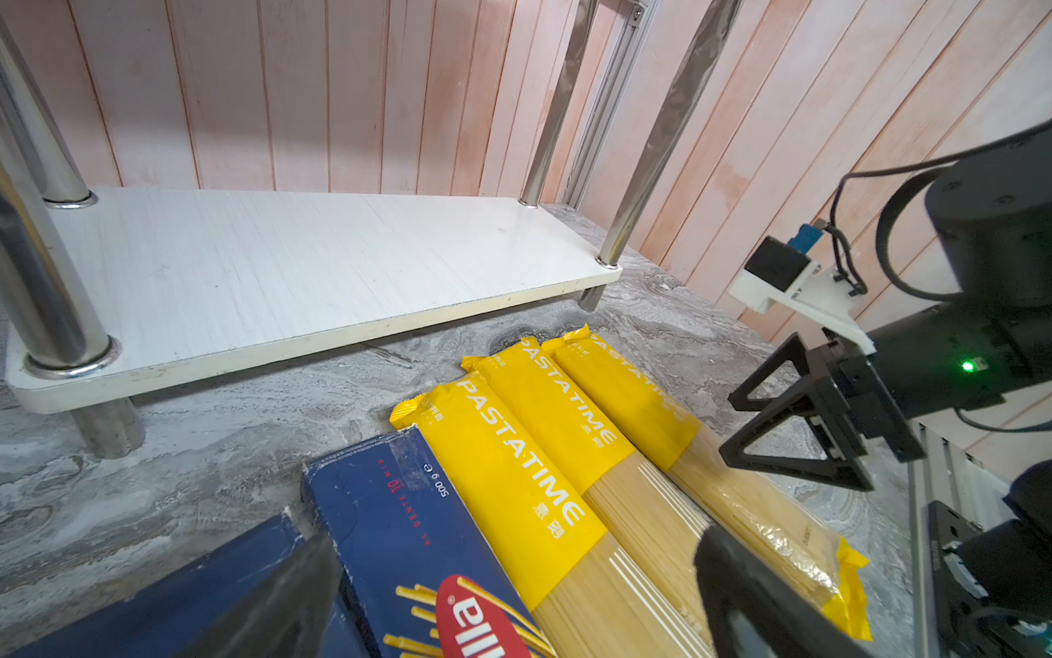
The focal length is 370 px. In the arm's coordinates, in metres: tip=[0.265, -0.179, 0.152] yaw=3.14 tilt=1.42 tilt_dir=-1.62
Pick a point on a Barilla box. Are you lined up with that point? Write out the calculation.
Barilla box: pixel (400, 512)
Where the gripper would land if lowered vertically: (463, 648)
Error right in the image ≈ -0.036 m
Error up in the image ≈ 0.059 m
Image right, in the arm's axes = (cos(yaw), sin(yaw)) = (cos(3.14), sin(3.14)) = (-1.000, 0.002)
Image up, in the arm's axes = (-sin(yaw), cos(yaw)) = (-0.002, -1.000)
Move = error right × image right + error up × image up = -0.036 × (-1.000, 0.002) + 0.059 × (-0.002, -1.000) = (0.036, -0.059) m
New position = tip + move = (0.265, -0.179) + (0.036, -0.059) = (0.301, -0.238) m
Distance to move = √(0.036² + (-0.059)²) = 0.069 m
Lined up (within 0.02 m)? 0.069 ≥ 0.02, so no
